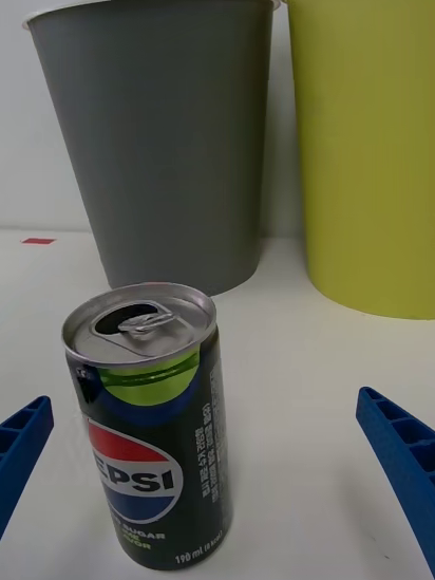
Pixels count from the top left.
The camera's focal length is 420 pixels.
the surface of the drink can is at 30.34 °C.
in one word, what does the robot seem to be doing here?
grasping
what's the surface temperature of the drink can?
30.34 °C
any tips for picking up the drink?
keep it upright and grip gently
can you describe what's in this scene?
an opened mini pepsi can stands on a white surface, with blue gripper fingers at the left and right edges of the view. behind it are two tall round containers, one dark grey and one yellow-green.
Could you tell me how far apart the spot at pixel [247, 249] and the can located at [150, 426] really are in mm? Answer in a sentence.
Between the spot at pixel [247, 249] and the can located at [150, 426], the distance is 280 millimetres.
